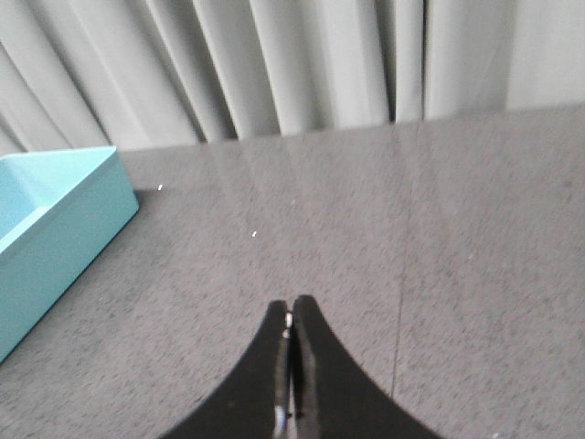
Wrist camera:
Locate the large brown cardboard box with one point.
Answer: I can't answer that: there isn't a large brown cardboard box in the photo.
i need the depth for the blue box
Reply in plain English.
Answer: 21.2 inches.
